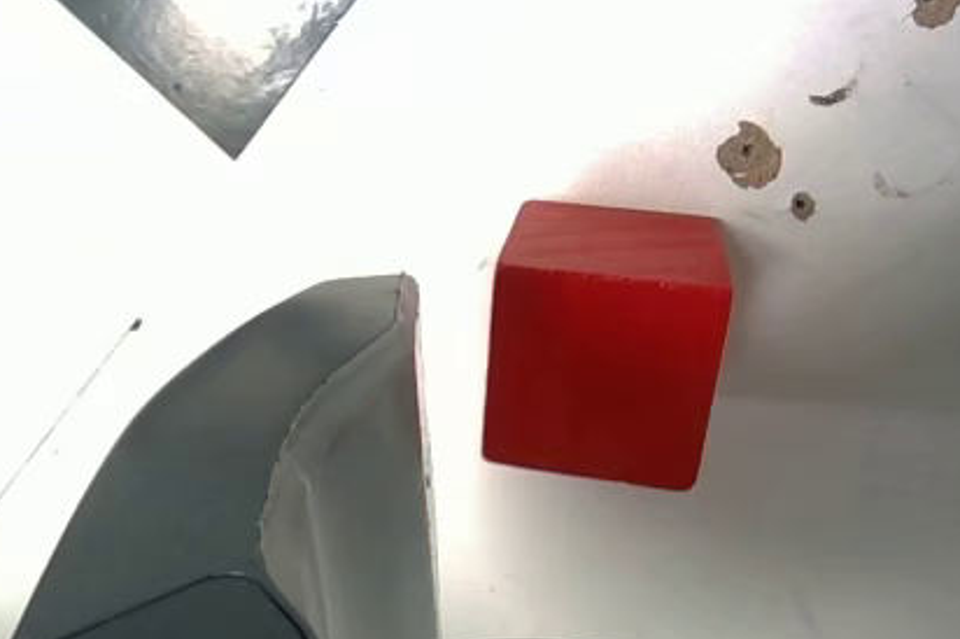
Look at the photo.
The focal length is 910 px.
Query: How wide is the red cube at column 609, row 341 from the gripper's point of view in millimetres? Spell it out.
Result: Thirty-nine millimetres
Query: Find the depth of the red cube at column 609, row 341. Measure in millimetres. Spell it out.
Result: One hundred fifty-five millimetres
